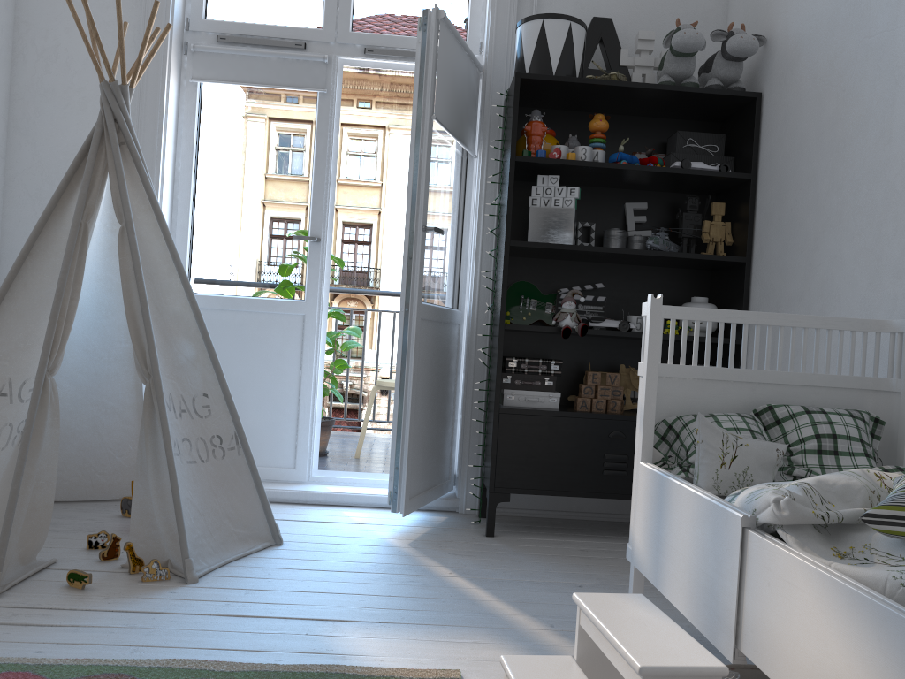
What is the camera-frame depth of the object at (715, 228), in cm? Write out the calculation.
Edges: (712, 202), (720, 255)
Physical size across the line of sight: about 20.6 cm
Size in pixels = sqrt((720 - 712)^2 + (255 - 202)^2) = 54 px
Focal length: about 780 px
Distance from the camera = focal length * physical size / size in pixels = 780 * 20.6 / 54 = 297.6 cm
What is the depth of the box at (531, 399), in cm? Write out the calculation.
Edges: (503, 398), (559, 401)
Physical size across the line of sight: about 21.7 cm
Size in pixels = sqrt((559 - 503)^2 + (401 - 398)^2) = 56 px
Distance from the camera = focal length * physical size / size in pixels = 780 * 21.7 / 56 = 302.2 cm
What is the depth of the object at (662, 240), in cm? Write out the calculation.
Edges: (627, 236), (698, 241)
Physical size across the line of sight: about 27.1 cm
Size in pixels = sqrt((698 - 627)^2 + (241 - 236)^2) = 71 px
Distance from the camera = focal length * physical size / size in pixels = 780 * 27.1 / 71 = 297.7 cm
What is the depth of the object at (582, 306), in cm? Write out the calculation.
Edges: (552, 319), (605, 319)
Physical size across the line of sight: about 20.9 cm
Size in pixels = 605 - 552 = 53 px
Distance from the camera = focal length * physical size / size in pixels = 780 * 20.9 / 53 = 307.6 cm
